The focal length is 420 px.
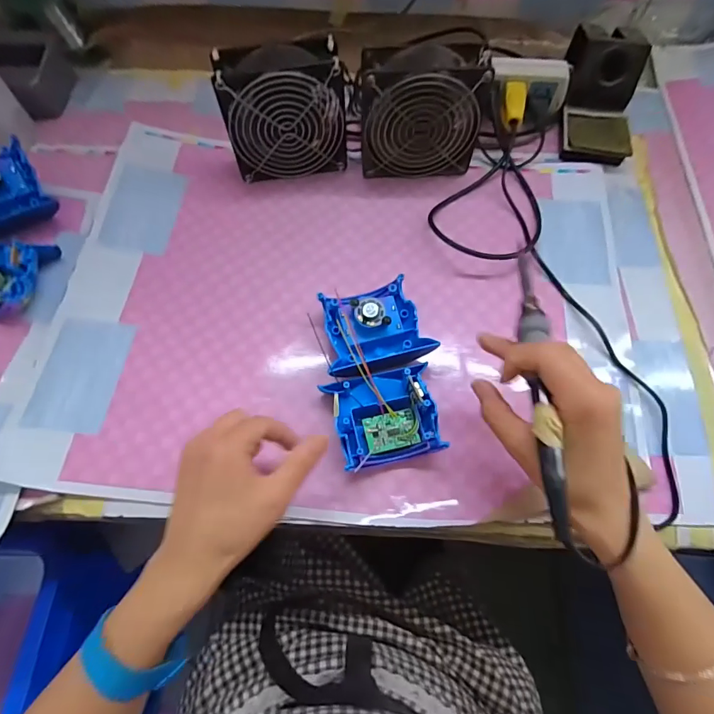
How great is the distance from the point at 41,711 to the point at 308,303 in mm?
345

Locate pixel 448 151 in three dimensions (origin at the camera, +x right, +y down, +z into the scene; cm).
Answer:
(9.8, -22.0, 45.8)

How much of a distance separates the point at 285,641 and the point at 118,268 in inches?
16.13

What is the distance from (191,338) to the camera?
0.412m

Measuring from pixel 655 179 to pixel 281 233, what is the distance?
1.407ft

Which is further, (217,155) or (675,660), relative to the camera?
(217,155)

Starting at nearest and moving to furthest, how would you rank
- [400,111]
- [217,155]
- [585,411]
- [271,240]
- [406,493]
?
[585,411] < [406,493] < [400,111] < [271,240] < [217,155]

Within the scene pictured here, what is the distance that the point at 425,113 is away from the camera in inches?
16.44

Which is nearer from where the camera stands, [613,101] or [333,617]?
[333,617]

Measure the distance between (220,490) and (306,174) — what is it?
371mm

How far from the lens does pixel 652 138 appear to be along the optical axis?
50.9 centimetres

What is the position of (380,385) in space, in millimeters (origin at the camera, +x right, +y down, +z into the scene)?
(20, 24, 366)

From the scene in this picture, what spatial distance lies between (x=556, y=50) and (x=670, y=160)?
22.0 cm

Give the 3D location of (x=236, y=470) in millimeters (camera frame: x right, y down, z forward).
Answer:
(-78, 73, 271)

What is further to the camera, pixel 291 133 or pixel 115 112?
pixel 115 112

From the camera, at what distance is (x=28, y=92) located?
49.5cm

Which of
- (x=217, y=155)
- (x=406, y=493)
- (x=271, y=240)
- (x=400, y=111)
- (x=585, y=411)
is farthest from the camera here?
(x=217, y=155)

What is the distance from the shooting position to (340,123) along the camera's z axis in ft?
1.465

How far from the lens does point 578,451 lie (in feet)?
0.834

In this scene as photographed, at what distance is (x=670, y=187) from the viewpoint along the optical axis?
479 mm

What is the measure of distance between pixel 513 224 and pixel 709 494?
0.301m

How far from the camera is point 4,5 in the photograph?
0.550 m

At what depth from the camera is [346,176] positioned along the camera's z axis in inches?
19.27
